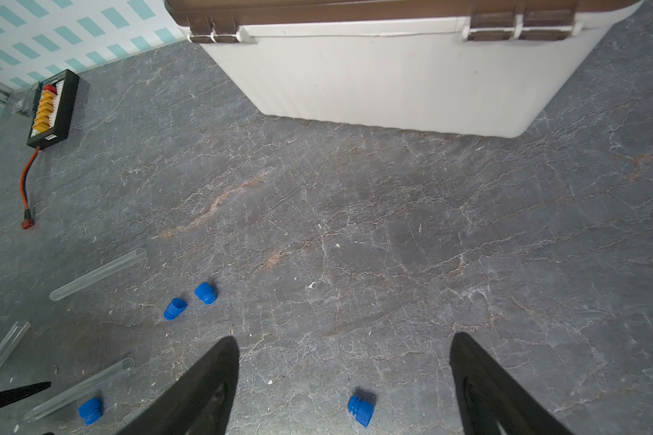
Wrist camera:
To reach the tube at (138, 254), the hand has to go left.
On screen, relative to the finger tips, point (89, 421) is lower.
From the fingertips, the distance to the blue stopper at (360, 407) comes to 155 mm.
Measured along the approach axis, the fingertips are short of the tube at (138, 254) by 206 mm.
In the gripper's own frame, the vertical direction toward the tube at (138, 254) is down.
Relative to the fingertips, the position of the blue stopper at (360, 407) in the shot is lower.
